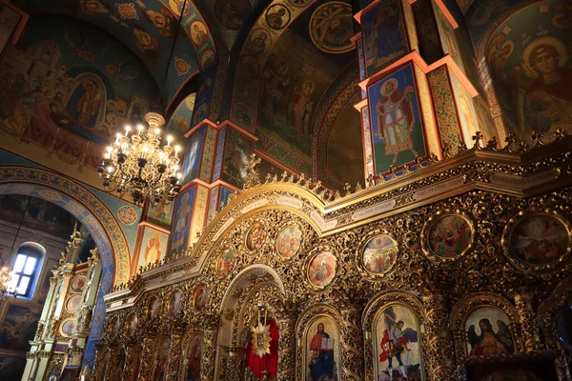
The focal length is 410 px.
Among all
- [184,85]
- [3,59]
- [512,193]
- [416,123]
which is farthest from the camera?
[184,85]

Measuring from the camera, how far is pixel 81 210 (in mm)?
12469

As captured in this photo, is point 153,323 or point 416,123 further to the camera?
point 153,323

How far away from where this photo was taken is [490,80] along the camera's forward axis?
10.0 meters

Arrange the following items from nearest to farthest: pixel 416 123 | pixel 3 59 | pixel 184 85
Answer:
pixel 416 123, pixel 3 59, pixel 184 85

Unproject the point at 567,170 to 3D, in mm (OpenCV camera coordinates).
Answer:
(2789, -193, 4066)

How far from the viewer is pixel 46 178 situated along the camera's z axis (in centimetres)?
1170

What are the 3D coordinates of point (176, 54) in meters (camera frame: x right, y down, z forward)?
(-3.73, -4.65, 14.05)

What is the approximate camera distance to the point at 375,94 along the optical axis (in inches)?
289

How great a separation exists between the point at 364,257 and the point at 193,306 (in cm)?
390

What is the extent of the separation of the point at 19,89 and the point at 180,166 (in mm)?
5056

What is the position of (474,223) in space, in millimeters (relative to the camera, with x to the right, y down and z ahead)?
(2082, 364, 4543)

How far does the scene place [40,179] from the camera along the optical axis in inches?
455

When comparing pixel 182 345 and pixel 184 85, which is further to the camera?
pixel 184 85

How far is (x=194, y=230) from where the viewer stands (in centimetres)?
1031

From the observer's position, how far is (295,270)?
6.34 meters

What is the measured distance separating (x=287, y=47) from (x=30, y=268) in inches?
727

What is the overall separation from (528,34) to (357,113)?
5683mm

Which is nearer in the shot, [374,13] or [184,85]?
[374,13]

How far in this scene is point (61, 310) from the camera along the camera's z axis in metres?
18.7

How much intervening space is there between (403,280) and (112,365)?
7711mm

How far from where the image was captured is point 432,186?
5.07m

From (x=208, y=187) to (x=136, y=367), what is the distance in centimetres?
453
